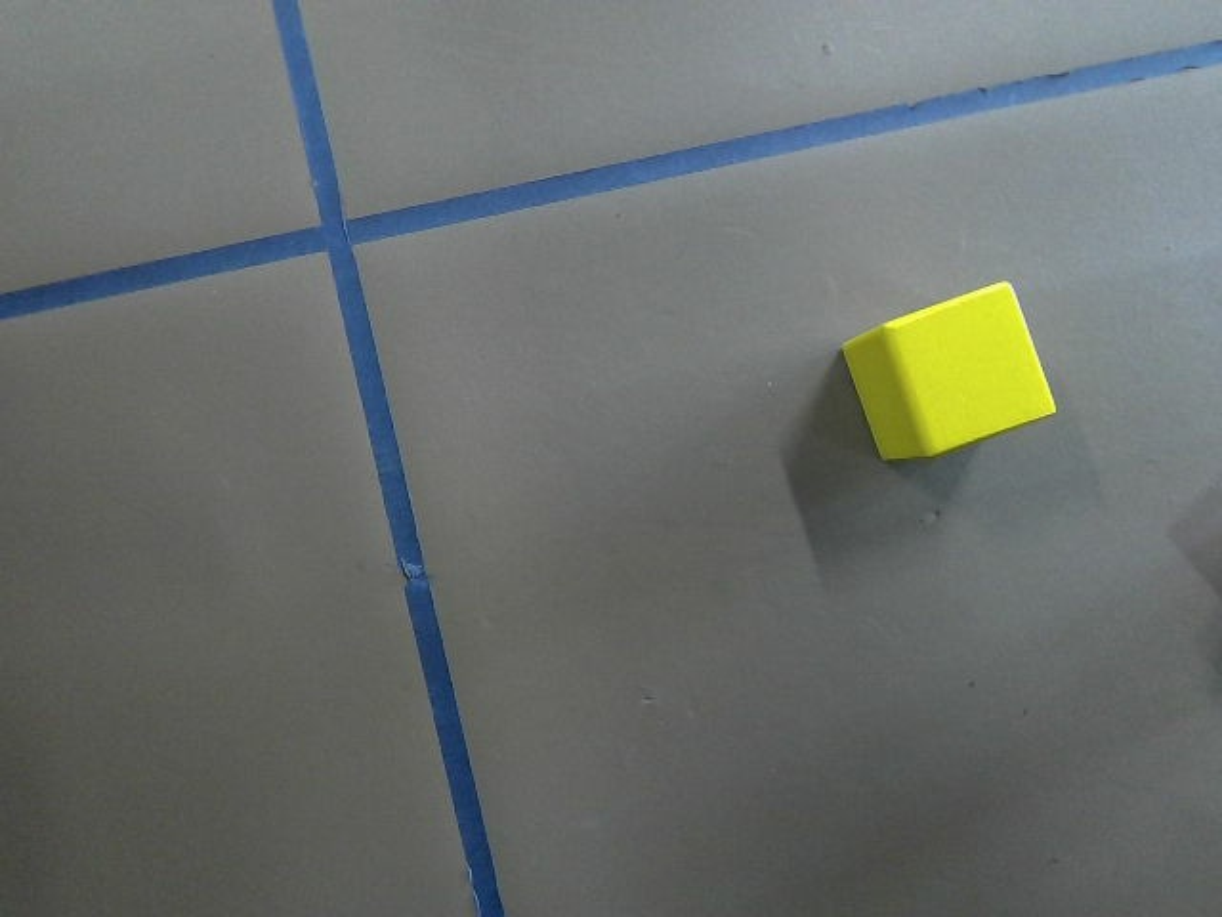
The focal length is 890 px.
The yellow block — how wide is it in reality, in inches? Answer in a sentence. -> I'd put it at 2.4 inches.
